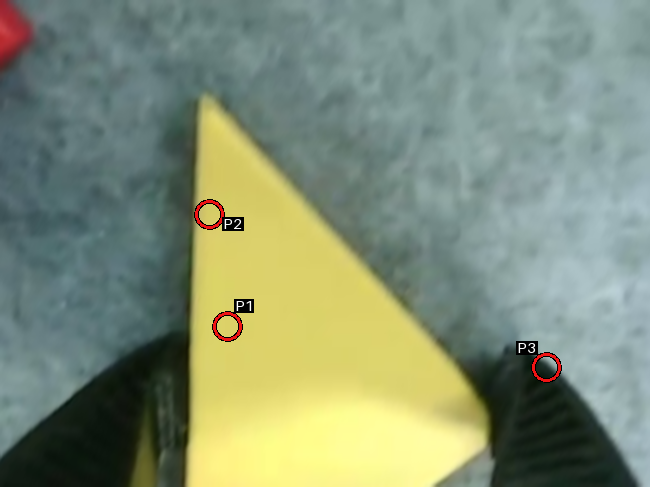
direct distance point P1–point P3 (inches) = 1.9
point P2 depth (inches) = 4.0
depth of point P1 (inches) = 4.2
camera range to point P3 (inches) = 4.5
